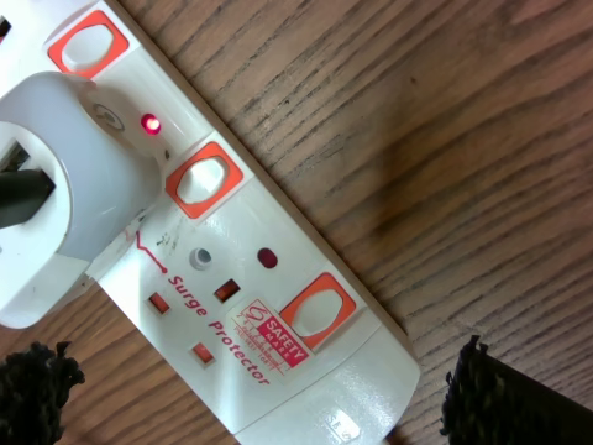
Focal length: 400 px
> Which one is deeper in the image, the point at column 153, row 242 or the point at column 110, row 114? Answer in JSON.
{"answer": "point at column 153, row 242"}
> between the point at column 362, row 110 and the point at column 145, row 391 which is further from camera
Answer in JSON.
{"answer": "point at column 145, row 391"}
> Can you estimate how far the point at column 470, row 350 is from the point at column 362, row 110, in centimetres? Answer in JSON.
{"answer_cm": 8.0}
